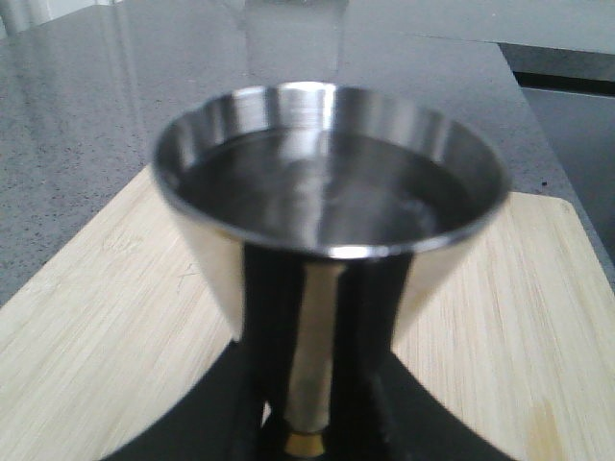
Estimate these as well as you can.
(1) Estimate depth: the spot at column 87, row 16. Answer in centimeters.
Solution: I'd estimate 70.1 cm.
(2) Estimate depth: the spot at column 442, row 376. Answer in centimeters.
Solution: I'd estimate 19.3 cm.
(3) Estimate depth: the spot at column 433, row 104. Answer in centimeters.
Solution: I'd estimate 49.1 cm.
